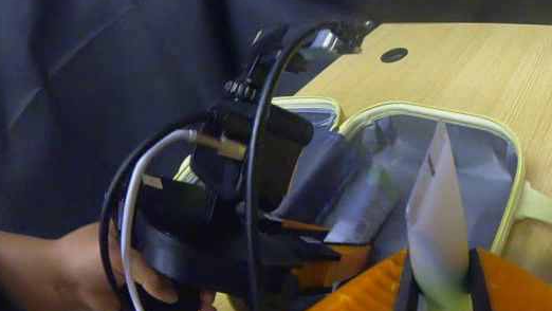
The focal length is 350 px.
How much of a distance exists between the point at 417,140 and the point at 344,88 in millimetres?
256

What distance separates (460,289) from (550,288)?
38mm

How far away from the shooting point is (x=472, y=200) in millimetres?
288

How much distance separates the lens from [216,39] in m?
0.959

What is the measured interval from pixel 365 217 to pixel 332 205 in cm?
4.2

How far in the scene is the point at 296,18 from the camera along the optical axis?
32.57 inches

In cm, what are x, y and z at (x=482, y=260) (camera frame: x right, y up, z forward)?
(7.8, -5.3, 11.5)

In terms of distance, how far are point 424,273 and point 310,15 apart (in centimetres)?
81.2

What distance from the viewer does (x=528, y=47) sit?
15.25 inches

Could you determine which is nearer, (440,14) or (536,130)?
(536,130)

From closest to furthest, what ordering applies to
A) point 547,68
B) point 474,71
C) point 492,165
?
point 492,165
point 547,68
point 474,71

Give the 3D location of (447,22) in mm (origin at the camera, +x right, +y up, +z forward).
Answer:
(307, 285, 531)

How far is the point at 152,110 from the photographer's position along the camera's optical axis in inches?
36.54

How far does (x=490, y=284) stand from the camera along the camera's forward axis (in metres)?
0.098

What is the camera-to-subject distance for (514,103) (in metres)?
0.342

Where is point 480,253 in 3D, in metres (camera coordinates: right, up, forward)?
(0.081, -0.051, 0.121)

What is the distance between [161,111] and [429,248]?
0.941 m

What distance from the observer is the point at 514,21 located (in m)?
0.420

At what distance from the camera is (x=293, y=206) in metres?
0.347

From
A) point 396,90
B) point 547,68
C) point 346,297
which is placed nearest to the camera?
point 346,297

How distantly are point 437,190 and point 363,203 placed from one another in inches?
10.41

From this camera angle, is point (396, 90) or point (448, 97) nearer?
point (448, 97)

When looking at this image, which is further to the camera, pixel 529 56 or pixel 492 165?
pixel 529 56
